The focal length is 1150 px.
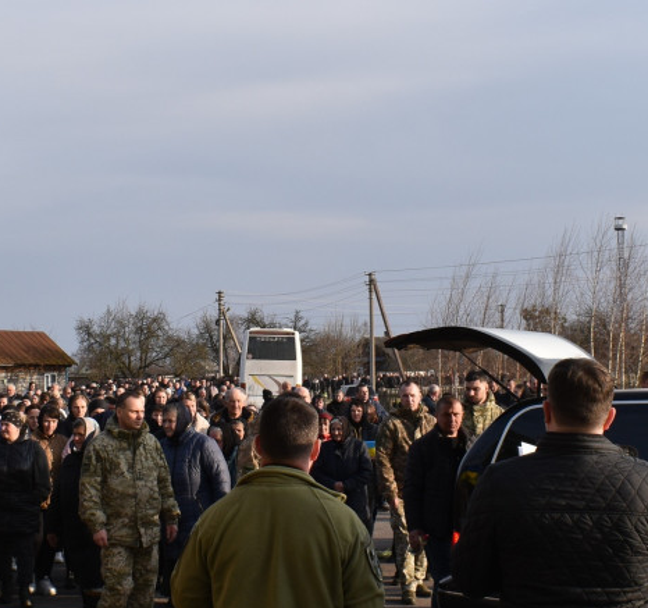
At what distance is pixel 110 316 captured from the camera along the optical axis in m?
72.3

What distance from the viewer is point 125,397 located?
8456mm

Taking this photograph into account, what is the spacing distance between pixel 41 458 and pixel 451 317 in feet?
112

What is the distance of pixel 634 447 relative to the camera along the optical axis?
21.9 feet

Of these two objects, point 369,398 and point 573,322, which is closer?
point 369,398

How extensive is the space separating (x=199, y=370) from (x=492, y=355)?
1224 inches

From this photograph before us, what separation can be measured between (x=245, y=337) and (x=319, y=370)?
29.8m

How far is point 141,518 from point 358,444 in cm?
313

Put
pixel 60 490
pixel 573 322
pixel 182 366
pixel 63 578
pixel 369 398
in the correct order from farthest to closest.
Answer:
pixel 182 366 > pixel 573 322 > pixel 369 398 > pixel 63 578 > pixel 60 490

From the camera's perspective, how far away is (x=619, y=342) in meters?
30.9

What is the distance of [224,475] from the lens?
31.3 feet

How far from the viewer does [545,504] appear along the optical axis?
11.4ft

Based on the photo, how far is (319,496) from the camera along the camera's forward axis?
11.9 feet

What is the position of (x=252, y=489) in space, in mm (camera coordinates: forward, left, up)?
(3621, 224, -577)

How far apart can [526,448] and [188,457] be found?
11.1ft

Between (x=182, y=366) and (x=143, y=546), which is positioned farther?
(x=182, y=366)

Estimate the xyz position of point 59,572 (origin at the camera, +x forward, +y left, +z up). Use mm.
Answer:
(12782, 2912, -2948)

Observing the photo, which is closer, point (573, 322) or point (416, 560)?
point (416, 560)

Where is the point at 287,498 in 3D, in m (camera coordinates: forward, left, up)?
(3.56, 0.11, -0.60)

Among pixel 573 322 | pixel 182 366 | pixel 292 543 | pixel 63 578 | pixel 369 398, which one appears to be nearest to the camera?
pixel 292 543

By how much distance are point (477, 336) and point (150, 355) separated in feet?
205

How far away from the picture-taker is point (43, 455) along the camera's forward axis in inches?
423

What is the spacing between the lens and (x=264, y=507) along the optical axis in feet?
11.7
